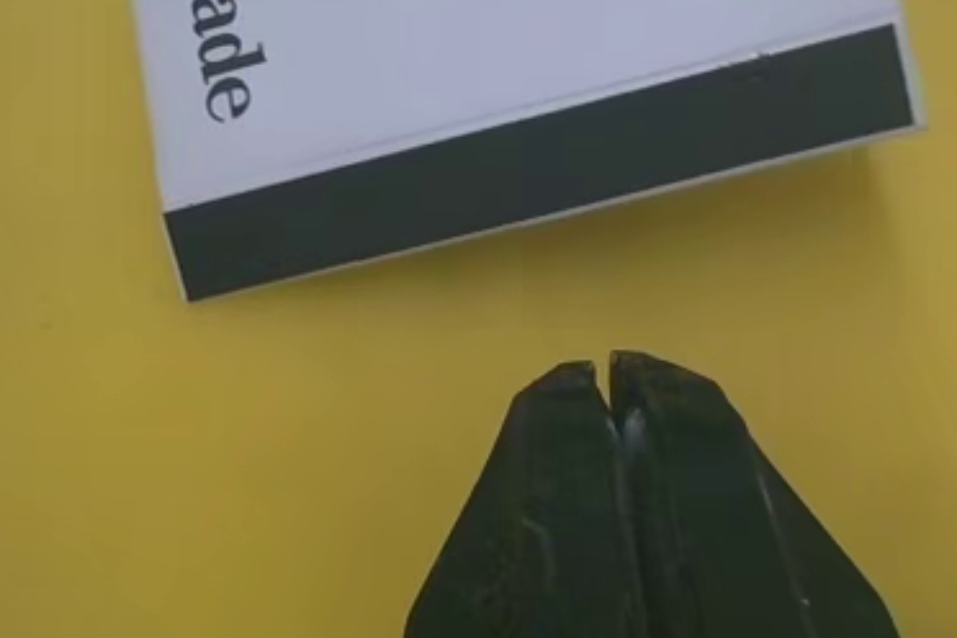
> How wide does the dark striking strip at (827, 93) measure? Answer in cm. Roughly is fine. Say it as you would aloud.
One centimetre.
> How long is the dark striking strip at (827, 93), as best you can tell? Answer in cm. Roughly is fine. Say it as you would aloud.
Eight centimetres.
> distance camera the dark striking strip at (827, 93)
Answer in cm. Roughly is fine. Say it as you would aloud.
Eleven centimetres.
